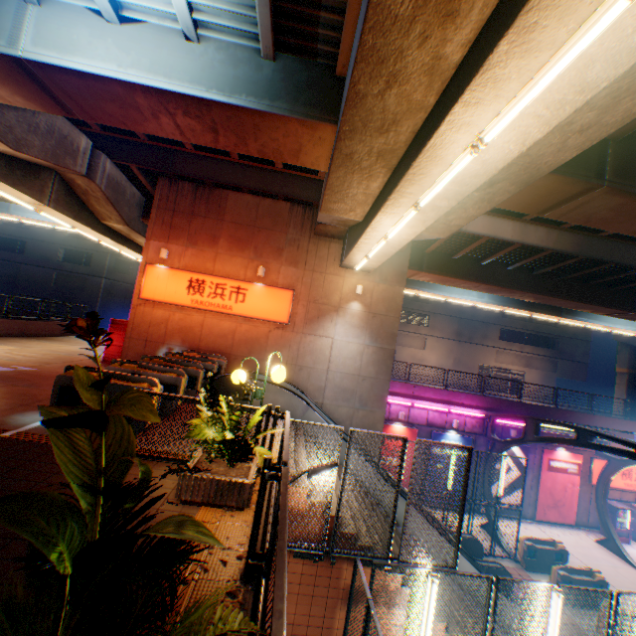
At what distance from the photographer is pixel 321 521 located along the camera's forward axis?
6.31 metres

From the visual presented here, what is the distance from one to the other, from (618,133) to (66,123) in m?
17.2

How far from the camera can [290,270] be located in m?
15.0

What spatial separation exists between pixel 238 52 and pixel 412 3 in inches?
207

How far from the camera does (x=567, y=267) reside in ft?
61.5

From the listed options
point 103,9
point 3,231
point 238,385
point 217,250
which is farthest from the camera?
point 3,231

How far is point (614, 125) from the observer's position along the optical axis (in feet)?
16.7

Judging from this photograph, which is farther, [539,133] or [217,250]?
[217,250]

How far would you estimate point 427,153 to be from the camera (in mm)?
5586

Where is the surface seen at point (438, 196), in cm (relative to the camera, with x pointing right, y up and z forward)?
(265, 267, 698)

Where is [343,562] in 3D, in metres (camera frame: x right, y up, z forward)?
(0.50, -4.86, 6.30)

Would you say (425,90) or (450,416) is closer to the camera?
(425,90)

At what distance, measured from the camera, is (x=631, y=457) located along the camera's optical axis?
36.2ft

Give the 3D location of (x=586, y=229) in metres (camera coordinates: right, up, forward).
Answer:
(11.67, 3.86, 13.80)

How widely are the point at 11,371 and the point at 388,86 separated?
13.2 metres

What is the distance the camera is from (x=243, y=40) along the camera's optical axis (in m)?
7.40

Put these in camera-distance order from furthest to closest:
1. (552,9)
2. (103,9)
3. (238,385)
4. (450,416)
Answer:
(450,416)
(238,385)
(103,9)
(552,9)

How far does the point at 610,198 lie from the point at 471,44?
719 cm

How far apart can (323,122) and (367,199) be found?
2.35m

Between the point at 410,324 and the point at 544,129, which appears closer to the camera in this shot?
the point at 544,129

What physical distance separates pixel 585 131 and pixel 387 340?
10.8m

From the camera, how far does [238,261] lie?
14773 mm

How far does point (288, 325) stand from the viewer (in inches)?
583
